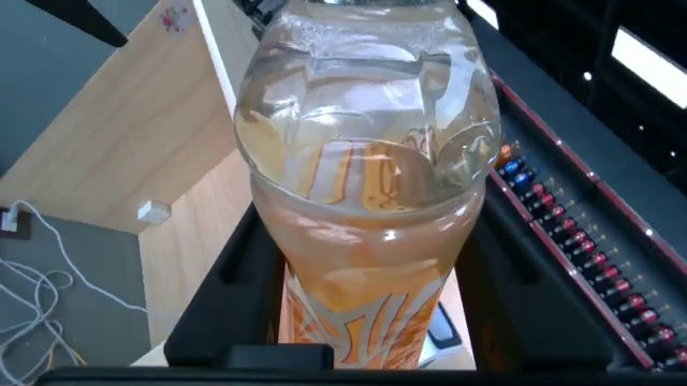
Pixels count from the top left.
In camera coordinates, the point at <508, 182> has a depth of 221 cm.
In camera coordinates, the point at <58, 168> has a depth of 115 cm.
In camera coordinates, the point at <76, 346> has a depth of 108 cm.
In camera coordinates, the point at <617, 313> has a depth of 176 cm.
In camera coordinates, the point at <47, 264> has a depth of 117 cm.
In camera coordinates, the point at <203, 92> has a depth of 111 cm.
